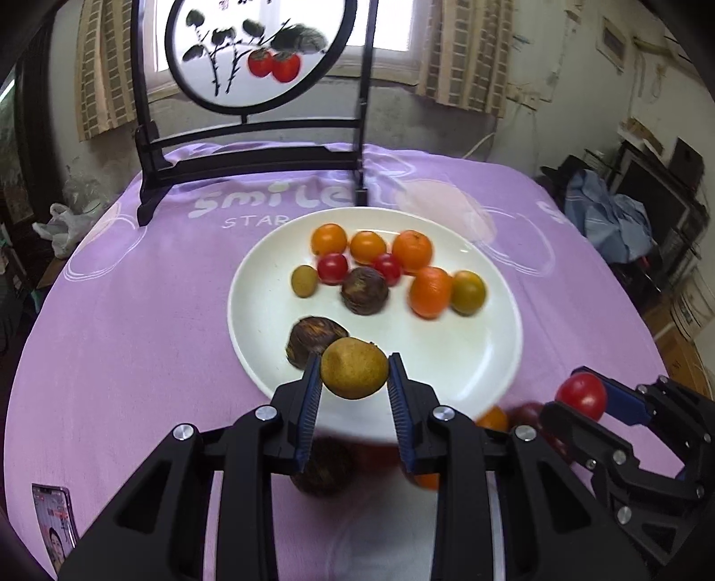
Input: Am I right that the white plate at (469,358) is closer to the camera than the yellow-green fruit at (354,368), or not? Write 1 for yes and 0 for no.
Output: 0
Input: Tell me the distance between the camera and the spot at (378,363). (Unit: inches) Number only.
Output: 4.3
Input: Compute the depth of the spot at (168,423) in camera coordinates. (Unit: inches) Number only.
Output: 6.3
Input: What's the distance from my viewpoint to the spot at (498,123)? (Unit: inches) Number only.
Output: 33.7
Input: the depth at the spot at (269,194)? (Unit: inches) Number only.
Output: 14.5
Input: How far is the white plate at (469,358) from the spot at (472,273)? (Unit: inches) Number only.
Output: 3.1
